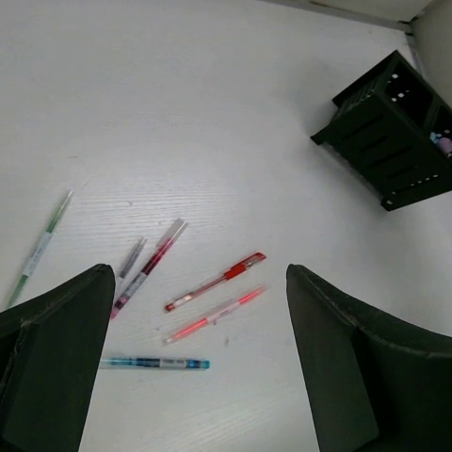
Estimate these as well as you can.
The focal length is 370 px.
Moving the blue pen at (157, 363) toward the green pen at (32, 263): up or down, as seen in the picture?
up
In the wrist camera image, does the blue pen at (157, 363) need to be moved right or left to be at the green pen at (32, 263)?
left
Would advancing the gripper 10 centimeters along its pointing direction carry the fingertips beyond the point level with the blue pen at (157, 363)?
yep
